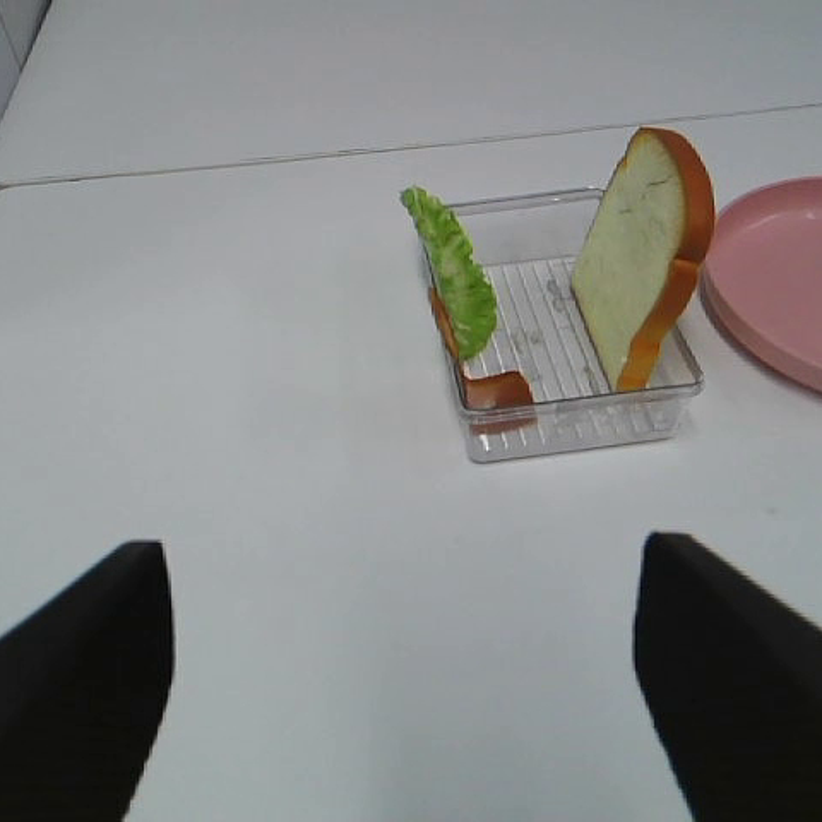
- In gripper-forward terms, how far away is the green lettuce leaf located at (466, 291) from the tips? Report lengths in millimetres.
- approx. 404 millimetres
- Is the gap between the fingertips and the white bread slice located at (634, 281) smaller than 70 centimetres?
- yes
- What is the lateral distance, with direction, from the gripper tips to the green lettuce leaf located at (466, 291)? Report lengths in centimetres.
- right 4.7 centimetres
